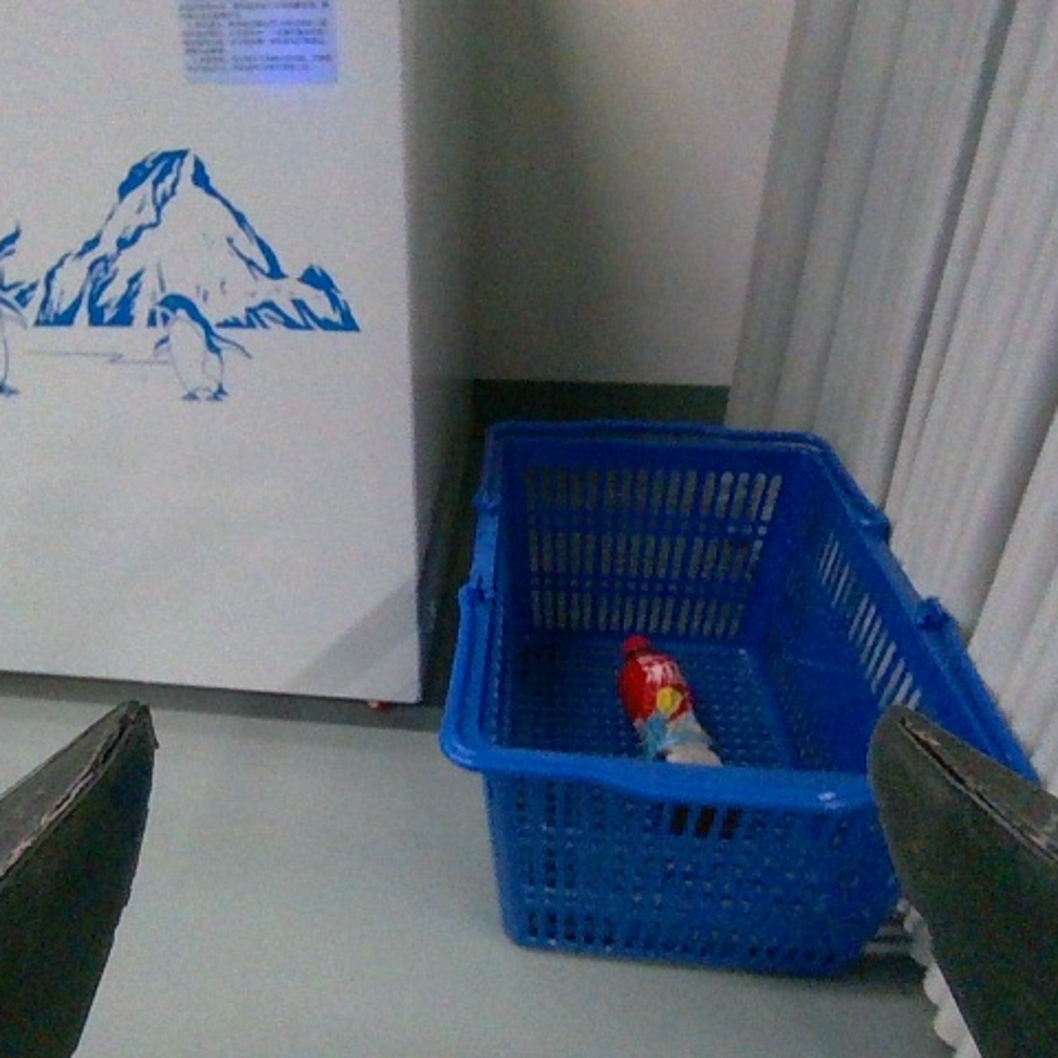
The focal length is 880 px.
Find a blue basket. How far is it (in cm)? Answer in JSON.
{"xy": [697, 880], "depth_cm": 59.4}
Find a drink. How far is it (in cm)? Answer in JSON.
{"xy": [662, 702], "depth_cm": 78.0}
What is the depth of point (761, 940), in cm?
62.3
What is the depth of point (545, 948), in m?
0.674
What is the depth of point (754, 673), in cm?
88.8
